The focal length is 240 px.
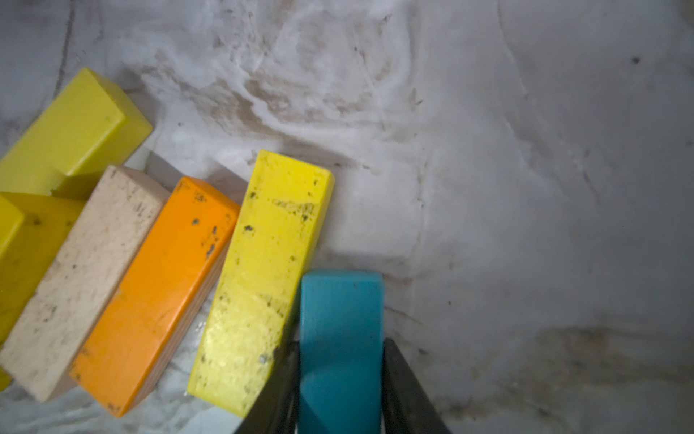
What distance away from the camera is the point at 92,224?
0.320ft

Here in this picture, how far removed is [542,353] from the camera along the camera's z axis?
3.58 inches

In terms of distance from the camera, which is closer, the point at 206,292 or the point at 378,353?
the point at 378,353

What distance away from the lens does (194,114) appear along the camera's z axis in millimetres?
112

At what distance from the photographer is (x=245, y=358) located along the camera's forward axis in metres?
0.087

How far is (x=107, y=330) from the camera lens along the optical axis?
95 mm

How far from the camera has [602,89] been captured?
94 millimetres

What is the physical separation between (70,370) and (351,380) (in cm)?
11.4

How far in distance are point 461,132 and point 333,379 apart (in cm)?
9.8

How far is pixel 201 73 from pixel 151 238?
7.3 centimetres

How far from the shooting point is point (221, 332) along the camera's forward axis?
3.46 inches

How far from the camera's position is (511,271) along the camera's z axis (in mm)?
94

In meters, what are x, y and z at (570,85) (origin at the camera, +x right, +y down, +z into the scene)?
(0.090, -0.047, 0.095)

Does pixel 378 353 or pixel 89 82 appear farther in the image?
pixel 89 82

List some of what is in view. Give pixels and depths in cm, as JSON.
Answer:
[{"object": "blue block", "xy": [339, 300], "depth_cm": 8.3}]

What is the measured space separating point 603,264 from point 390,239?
7.9 cm

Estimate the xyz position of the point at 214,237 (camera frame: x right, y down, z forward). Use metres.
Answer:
(-0.048, 0.008, 0.092)
